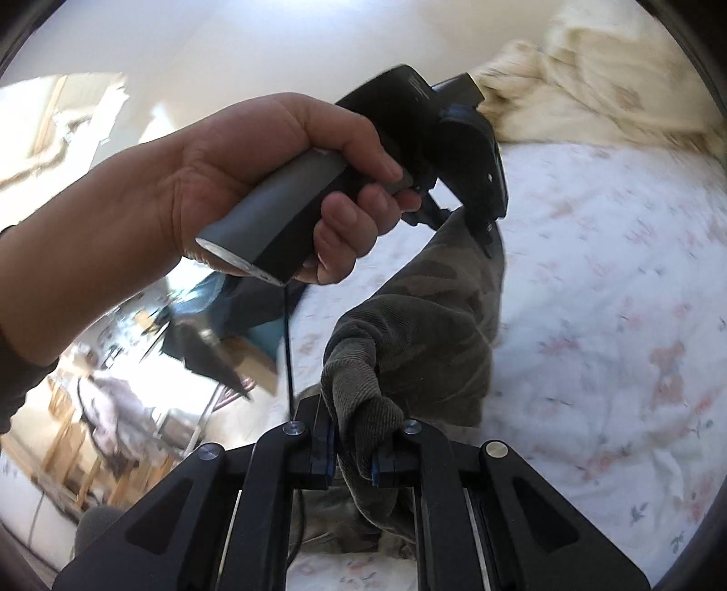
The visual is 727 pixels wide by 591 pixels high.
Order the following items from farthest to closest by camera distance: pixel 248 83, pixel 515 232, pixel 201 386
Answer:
pixel 201 386 > pixel 248 83 > pixel 515 232

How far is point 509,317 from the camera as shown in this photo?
0.321 metres

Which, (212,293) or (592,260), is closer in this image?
(592,260)

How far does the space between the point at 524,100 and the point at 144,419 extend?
7.102 ft

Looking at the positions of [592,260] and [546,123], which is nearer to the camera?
[592,260]

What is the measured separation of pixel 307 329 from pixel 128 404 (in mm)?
1249

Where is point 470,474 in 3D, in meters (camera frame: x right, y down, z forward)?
(0.032, 0.049, 0.064)

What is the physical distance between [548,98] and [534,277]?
24.65 inches

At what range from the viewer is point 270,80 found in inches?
45.05

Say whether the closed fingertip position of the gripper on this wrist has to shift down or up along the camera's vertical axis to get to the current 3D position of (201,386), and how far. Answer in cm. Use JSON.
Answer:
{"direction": "down", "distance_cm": 77.6}

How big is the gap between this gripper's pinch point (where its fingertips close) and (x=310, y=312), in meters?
0.618

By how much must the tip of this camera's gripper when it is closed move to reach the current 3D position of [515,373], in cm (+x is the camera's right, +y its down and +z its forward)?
(17.2, 4.1, 13.3)

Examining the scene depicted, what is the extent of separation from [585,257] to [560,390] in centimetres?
19.2

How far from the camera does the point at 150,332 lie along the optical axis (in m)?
2.529

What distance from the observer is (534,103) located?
21.17 inches

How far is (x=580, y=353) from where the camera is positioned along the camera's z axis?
0.691 feet

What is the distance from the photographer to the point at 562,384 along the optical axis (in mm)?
206

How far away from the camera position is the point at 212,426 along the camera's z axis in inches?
76.53

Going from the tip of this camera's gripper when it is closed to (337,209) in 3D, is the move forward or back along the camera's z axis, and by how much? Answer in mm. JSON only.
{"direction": "back", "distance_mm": 31}

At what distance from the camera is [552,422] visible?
0.189 m

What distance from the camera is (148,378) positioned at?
200.5cm

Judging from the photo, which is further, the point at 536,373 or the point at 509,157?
the point at 509,157

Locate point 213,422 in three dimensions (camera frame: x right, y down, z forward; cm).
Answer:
(-119.2, 100.0, 197.5)

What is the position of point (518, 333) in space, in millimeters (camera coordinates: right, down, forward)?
(193, 38, 294)

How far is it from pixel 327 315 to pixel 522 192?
1.723 feet

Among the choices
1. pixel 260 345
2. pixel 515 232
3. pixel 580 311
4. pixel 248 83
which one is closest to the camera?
pixel 580 311

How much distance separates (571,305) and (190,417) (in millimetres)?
2632
